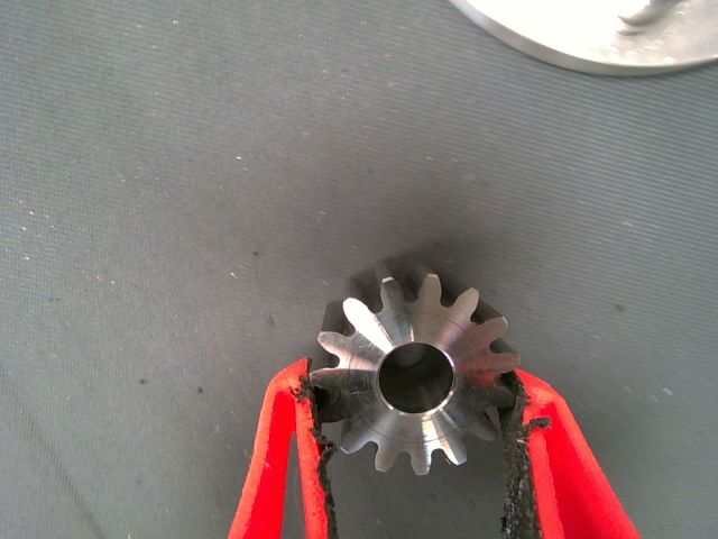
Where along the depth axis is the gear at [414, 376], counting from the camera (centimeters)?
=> 8.7 centimeters
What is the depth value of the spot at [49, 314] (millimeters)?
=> 105 millimeters
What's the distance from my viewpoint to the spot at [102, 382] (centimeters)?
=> 10.8 centimeters
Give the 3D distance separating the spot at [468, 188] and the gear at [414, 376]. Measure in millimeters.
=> 49 millimeters
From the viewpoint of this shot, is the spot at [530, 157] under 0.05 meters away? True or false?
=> false
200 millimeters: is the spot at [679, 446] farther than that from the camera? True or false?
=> false
